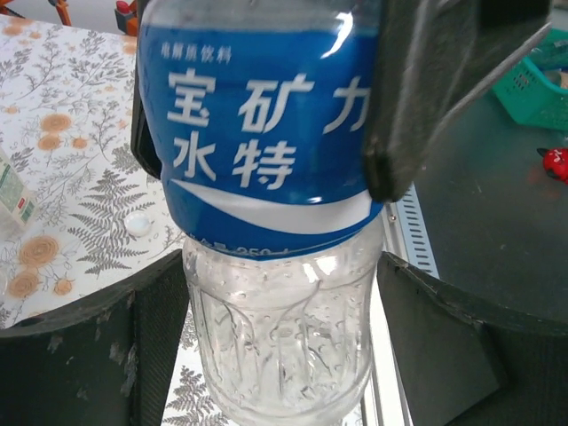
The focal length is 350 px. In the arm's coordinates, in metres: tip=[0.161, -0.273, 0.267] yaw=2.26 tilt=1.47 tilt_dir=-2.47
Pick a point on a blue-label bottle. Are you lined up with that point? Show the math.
Blue-label bottle: at (267, 160)
Going straight down, the gripper lands at: (247, 371)
Offset right in the picture ≈ -0.015 m (measured parallel to the ground, though from here the point appears right of the landing spot)
Offset up in the picture ≈ -0.024 m (measured parallel to the ground, though from here the point appears above the landing spot)
Picture right, in the arm's axes = (cos(yaw), sin(yaw)) = (cos(2.26), sin(2.26)) = (-0.636, 0.772)
Picture up, in the arm's axes = (-sin(yaw), cos(yaw)) = (-0.772, -0.636)
Move = offset right · picture right + offset up · picture up = -0.015 · (-0.636, 0.772) + (-0.024) · (-0.772, -0.636) = (0.028, 0.004) m
Goal = tip + move = (0.161, -0.273) + (0.028, 0.004) = (0.189, -0.269) m
Distance to move = √(0.028² + 0.004²) = 0.028 m
Lined up (within 0.02 m)? 0.028 ≥ 0.02, so no
